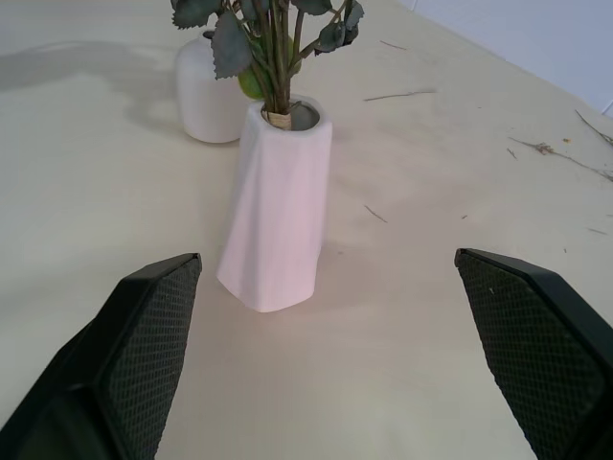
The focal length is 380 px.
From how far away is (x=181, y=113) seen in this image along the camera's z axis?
1.173 ft

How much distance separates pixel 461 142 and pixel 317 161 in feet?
1.056

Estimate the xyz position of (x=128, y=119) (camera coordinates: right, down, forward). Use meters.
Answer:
(-0.182, -0.116, 0.396)

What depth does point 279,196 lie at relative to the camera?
8.95 inches

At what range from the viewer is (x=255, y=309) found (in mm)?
275

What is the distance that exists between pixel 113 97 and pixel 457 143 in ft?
1.343

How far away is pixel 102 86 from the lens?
42.4 cm

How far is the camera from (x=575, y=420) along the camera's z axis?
0.060 meters

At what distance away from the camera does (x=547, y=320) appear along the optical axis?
6.7cm

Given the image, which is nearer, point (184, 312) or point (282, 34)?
point (184, 312)

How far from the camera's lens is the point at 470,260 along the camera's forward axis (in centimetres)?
9.6

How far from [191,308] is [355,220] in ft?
0.868

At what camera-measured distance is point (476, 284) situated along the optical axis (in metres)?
0.093

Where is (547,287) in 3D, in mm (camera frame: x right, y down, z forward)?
(46, 11, 70)

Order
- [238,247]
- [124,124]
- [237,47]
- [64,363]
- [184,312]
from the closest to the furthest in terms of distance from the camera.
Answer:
[64,363], [184,312], [237,47], [238,247], [124,124]

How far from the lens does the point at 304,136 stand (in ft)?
0.691

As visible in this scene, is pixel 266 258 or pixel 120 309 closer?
pixel 120 309

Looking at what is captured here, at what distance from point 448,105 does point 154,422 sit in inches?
21.98

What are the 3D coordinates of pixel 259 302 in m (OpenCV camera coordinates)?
(-0.030, 0.053, 0.271)

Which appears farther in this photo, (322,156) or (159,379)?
(322,156)

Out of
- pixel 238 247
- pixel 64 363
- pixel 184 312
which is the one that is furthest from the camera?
pixel 238 247

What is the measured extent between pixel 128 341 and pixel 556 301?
0.075 meters
